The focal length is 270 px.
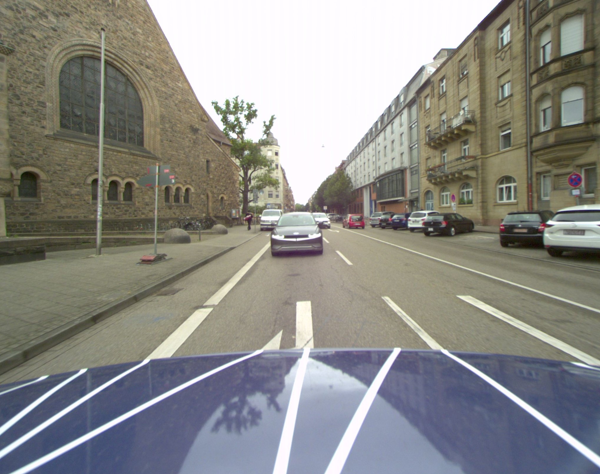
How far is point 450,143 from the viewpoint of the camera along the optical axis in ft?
78.2

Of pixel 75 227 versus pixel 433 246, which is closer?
pixel 433 246

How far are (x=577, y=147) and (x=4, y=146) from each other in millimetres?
23707

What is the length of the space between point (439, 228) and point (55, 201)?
22.3 meters

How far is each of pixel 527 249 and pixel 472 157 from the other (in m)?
12.1

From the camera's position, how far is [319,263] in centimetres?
892

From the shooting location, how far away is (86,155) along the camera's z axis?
55.0 ft

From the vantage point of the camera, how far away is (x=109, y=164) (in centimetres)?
1794

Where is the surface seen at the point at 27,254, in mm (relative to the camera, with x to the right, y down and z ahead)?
(-7792, 464, 7960)

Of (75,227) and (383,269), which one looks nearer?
(383,269)

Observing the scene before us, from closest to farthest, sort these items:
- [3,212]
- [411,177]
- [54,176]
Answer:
[3,212]
[54,176]
[411,177]

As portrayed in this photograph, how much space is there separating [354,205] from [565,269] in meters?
64.4

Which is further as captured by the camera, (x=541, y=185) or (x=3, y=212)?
(x=541, y=185)

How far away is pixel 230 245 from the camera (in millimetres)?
14204

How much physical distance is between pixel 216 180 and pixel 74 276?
22.9 metres

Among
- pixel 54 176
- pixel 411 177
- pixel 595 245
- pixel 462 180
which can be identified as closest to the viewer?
pixel 595 245

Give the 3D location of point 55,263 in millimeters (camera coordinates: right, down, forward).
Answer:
(-7565, 790, 8627)

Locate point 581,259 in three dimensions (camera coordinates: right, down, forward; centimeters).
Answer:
(933, 75, 868)

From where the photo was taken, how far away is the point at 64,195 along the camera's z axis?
15967 millimetres

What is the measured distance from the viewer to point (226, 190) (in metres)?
30.2

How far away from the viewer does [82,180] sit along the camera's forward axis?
16627mm

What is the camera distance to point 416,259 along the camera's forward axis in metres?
9.54

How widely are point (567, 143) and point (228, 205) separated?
92.0ft
